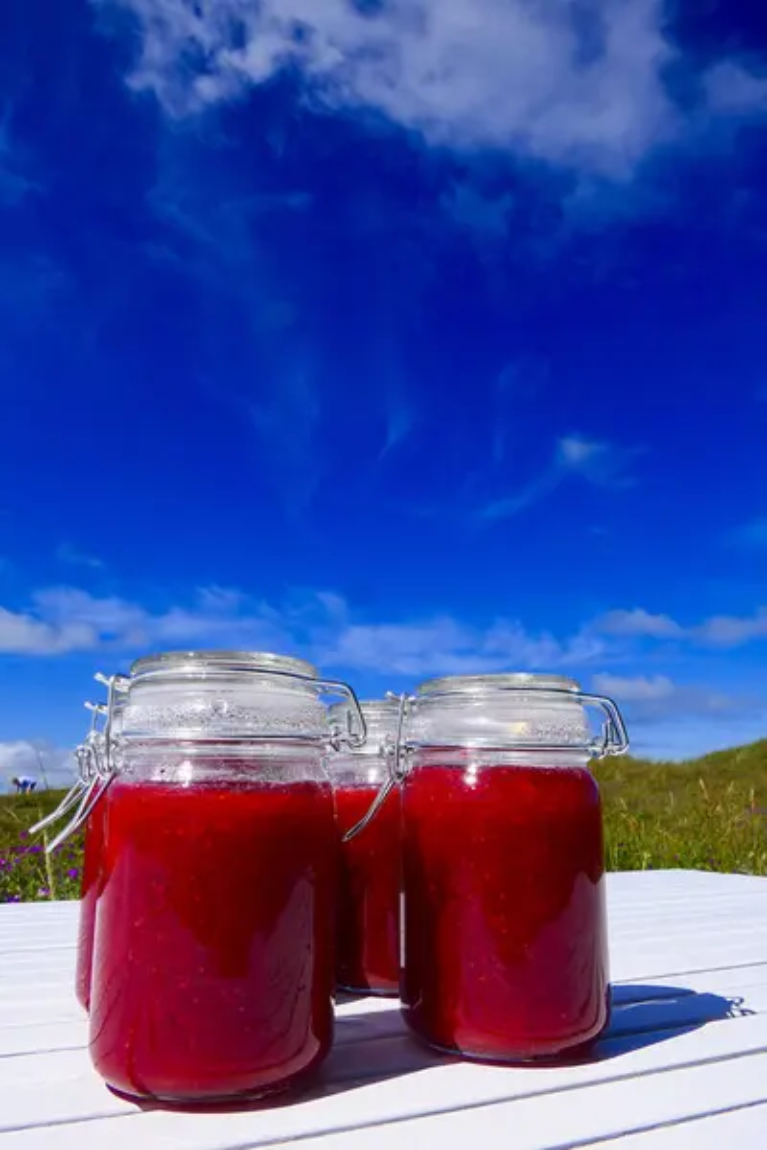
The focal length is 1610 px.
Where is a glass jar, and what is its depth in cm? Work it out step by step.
Location: (217, 882)
Edge pixels: (202, 1101), (232, 656)
Span in the image = sqrt((232 - 202)^2 + (1101 - 656)^2) = 446 px
Real span ≈ 16.1 cm
Depth = focal length * real span / span in the image = 1610 * 16.1 / 446 = 58.1 cm
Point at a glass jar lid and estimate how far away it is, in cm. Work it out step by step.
Location: (234, 700)
Edge pixels: (129, 692), (357, 706)
Span in the image = sqrt((357 - 129)^2 + (706 - 692)^2) = 228 px
Real span ≈ 8.5 cm
Depth = focal length * real span / span in the image = 1610 * 8.5 / 228 = 60.0 cm
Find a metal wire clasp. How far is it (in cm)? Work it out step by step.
Location: (94, 759)
Edge pixels: (52, 851), (119, 675)
Span in the image = sqrt((119 - 52)^2 + (851 - 675)^2) = 188 px
Real span ≈ 8.1 cm
Depth = focal length * real span / span in the image = 1610 * 8.1 / 188 = 69.4 cm
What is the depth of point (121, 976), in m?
0.581
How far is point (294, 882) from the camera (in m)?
0.584
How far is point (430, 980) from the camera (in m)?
0.630
